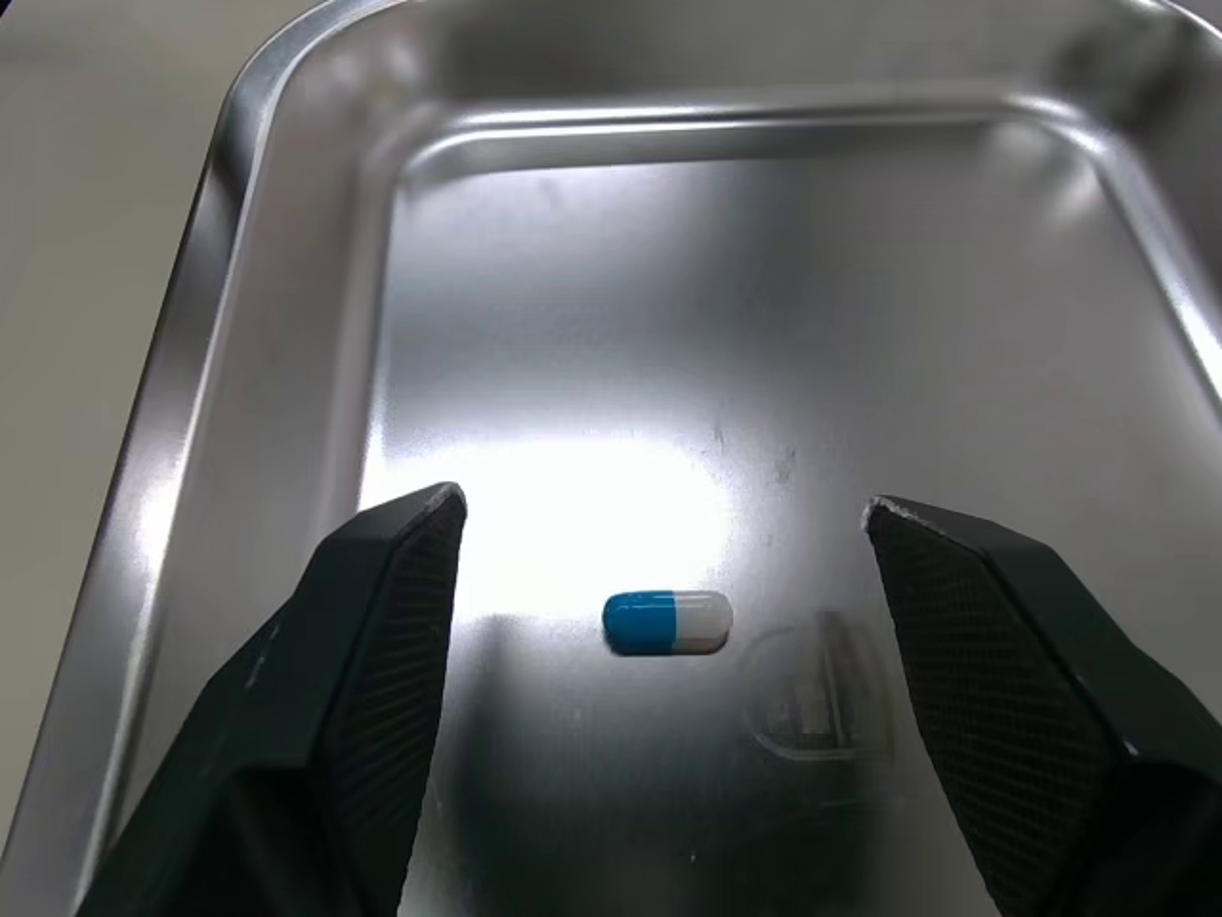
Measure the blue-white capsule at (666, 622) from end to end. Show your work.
Actual size ≈ 2.0 cm
Edges: (604, 622), (730, 622)
Size in pixels = 730 - 604 = 126 px
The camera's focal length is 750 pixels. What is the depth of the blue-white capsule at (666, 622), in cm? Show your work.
Depth = focal length · actual size / size in pixels = 750 · 2.0 / 126 = 11.9 cm
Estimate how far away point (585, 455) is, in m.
0.13
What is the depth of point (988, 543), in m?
0.08
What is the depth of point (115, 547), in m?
0.10
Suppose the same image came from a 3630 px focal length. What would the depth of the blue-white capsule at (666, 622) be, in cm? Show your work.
Depth = focal length · actual size / size in pixels = 3630 · 2.0 / 126 = 57.6 cm
